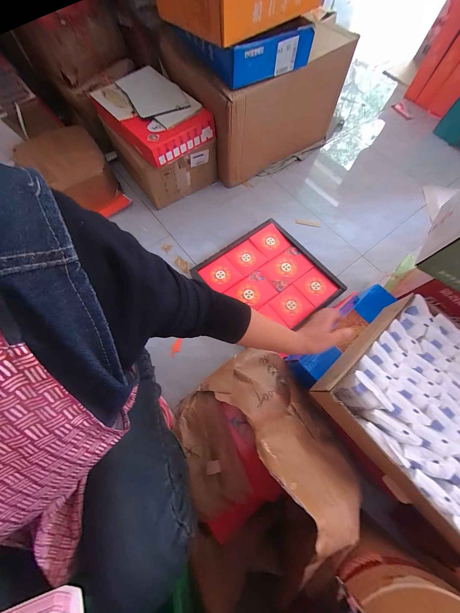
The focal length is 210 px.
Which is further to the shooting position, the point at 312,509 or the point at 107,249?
the point at 312,509

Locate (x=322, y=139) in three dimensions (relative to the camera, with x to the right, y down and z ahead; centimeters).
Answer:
(57.7, -104.7, 133.3)

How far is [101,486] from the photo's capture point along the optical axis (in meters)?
0.289

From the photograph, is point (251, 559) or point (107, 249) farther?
point (251, 559)

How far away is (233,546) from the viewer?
1.586ft

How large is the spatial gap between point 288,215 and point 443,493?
0.995 meters

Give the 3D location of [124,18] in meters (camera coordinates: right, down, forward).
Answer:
(-0.364, -0.998, 0.738)

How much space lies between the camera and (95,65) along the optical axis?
85.0 centimetres

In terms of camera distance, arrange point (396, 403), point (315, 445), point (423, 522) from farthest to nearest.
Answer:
1. point (423, 522)
2. point (315, 445)
3. point (396, 403)

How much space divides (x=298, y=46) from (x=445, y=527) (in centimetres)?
136.3

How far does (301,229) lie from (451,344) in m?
0.738

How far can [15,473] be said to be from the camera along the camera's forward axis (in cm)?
15.8

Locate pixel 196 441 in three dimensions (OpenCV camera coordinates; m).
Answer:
(-0.089, 0.355, 0.561)

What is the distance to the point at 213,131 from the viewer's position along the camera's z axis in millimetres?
846

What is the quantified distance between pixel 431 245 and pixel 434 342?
7.72 inches

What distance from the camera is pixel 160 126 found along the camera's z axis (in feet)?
2.598

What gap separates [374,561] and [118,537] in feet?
1.318

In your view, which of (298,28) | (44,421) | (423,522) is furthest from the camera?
(298,28)

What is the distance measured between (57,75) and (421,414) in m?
1.446

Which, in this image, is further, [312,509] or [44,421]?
[312,509]

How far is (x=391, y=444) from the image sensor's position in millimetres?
359

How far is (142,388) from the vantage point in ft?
1.319

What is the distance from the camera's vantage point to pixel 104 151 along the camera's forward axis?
1031 mm
